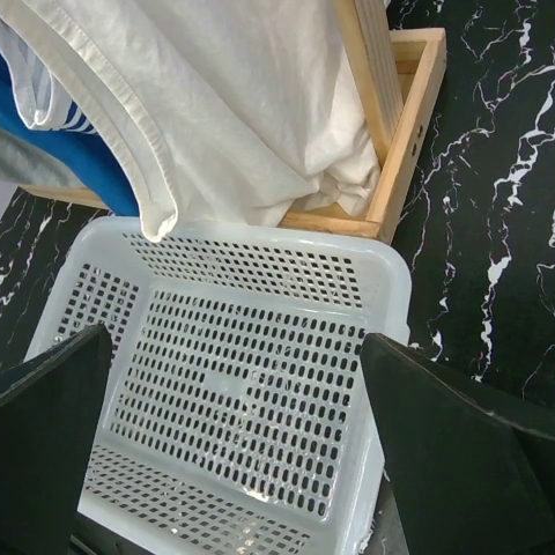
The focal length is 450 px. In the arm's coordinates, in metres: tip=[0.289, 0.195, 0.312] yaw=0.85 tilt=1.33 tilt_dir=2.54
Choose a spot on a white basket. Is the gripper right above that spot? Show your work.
White basket: at (237, 445)
Where the gripper would land: (380, 433)
Offset right in the image: about -0.135 m
Offset up in the image: about -0.005 m
Image right, in the arm's axes = (cos(yaw), sin(yaw)) = (cos(0.85), sin(0.85)) = (0.660, 0.751)
Image up, in the arm's axes = (-sin(yaw), cos(yaw)) = (-0.751, 0.660)
Move = offset right * image right + offset up * image up = -0.135 * (0.660, 0.751) + (-0.005) * (-0.751, 0.660) = (-0.085, -0.105) m
Target = tip + move = (0.289, 0.195) + (-0.085, -0.105) = (0.204, 0.090) m
Length of the move = sqrt((-0.085)^2 + (-0.105)^2) = 0.135 m
Lined up (within 0.02 m)? 0.135 >= 0.02, so no
